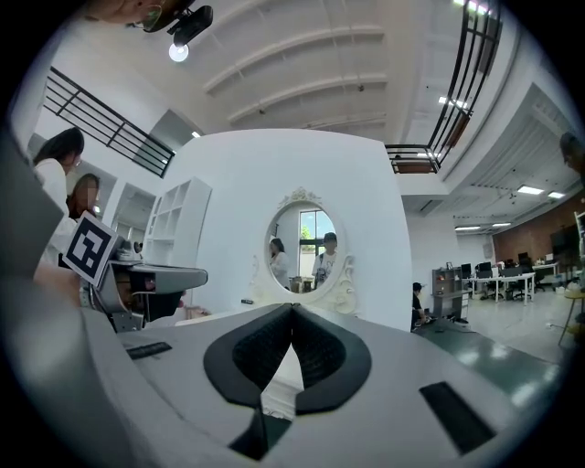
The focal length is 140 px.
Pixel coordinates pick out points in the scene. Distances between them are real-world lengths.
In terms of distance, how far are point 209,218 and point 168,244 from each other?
57.8cm

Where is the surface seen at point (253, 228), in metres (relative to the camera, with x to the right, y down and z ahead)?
(-0.286, -0.029, 0.988)

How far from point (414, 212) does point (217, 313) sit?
3.988 metres

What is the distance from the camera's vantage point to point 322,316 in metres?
0.083

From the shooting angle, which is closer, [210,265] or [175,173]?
[210,265]

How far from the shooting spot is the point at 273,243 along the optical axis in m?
0.915

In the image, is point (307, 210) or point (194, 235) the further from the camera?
point (194, 235)

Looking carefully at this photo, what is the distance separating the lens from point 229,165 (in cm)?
133.8

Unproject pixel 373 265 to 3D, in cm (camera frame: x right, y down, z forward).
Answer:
(43.7, 17.7, 67.6)

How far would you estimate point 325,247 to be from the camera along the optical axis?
78.8 centimetres

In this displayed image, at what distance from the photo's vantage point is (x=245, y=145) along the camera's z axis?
1.362 metres

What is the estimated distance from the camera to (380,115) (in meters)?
3.318

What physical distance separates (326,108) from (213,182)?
457.6cm

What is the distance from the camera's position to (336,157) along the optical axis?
3.056 feet

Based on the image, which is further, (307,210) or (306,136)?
(306,136)

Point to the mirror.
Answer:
(306, 248)

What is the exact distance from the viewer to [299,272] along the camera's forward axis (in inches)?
31.81

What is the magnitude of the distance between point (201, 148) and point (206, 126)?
3.403m
